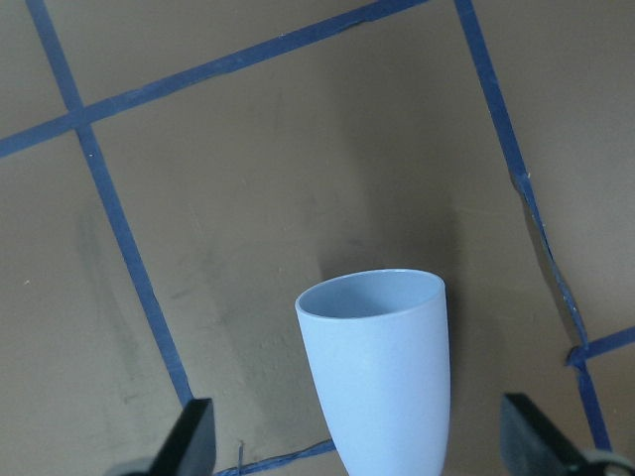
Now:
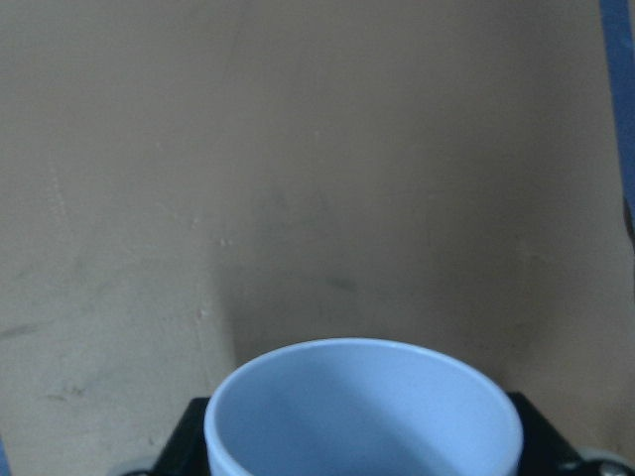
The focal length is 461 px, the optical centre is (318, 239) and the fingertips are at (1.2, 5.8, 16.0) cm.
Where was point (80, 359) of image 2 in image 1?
[217, 304]
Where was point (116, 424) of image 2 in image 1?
[241, 338]
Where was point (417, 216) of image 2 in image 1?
[390, 198]
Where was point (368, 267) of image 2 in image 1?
[367, 230]
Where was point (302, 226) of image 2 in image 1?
[327, 213]
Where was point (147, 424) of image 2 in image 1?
[258, 337]
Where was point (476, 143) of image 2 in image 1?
[416, 150]
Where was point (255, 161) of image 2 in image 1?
[296, 181]
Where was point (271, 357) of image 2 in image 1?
[320, 285]
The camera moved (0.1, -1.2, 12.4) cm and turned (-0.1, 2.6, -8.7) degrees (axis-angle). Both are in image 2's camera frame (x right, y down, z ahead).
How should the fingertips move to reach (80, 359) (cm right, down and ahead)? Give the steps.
In image 1: (217, 304)
Lens distortion: small
With the camera's turn undone = (217, 304) rotated by (0.1, -2.6, 8.7) degrees = (186, 286)
Shift in x = 186 - 80 = 106 px
Pixels from centre = 186 - 318 = -132 px
Depth = (focal length × move right - pixels from centre × move ahead) / shift = (461 × 0.1 - (-132) × 12.4) / 106 = (46.1 - (-1636.8)) / 106 = 1682.9 / 106 = 15.9 cm
Right of the camera = (x - centre x) × depth / focal length = (80 - 318) × 15.9 / 461 = -8.2 cm
Down from the camera = (y - centre y) × depth / focal length = (359 - 239) × 15.9 / 461 = 4.1 cm
From the fingertips = (right, down, depth) - fingertips = (-8.2, 4.1, 15.9) - (1.2, 5.8, 16.0) = (-9.4, -1.7, -0.1) cm
Between the fingers? no
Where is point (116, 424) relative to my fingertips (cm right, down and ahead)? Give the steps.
In image 1: (241, 338)
Lens distortion: small
With the camera's turn undone = (241, 338) rotated by (0.1, -2.6, 8.7) degrees = (205, 324)
Shift in y = 324 - 424 = -100 px
Pixels from centre = 324 - 239 = 85 px
Depth = (focal length × move down - pixels from centre × move ahead) / shift = (461 × (-1.2) - 85 × 12.4) / (-100) = (-553.2 - 1054) / (-100) = -1607.2 / (-100) = 16.1 cm
Right of the camera = (x - centre x) × depth / focal length = (116 - 318) × 16.1 / 461 = -7.1 cm
Down from the camera = (y - centre y) × depth / focal length = (424 - 239) × 16.1 / 461 = 6.5 cm
From the fingertips = (right, down, depth) - fingertips = (-7.1, 6.5, 16.1) - (1.2, 5.8, 16.0) = (-8.3, 0.7, 0.1) cm
Between the fingers? no
